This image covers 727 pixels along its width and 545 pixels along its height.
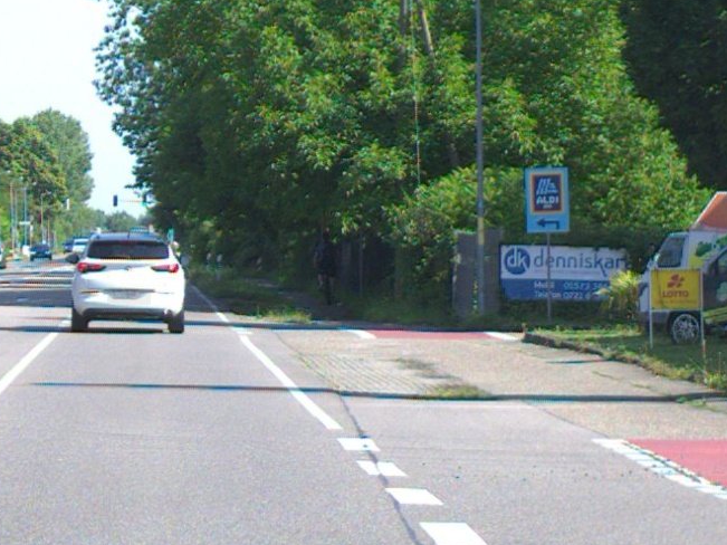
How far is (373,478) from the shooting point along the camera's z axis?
24.2m

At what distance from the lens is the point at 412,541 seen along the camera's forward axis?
1912 centimetres

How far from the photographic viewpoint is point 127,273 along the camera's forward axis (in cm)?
6042

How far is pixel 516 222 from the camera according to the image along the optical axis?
70673mm
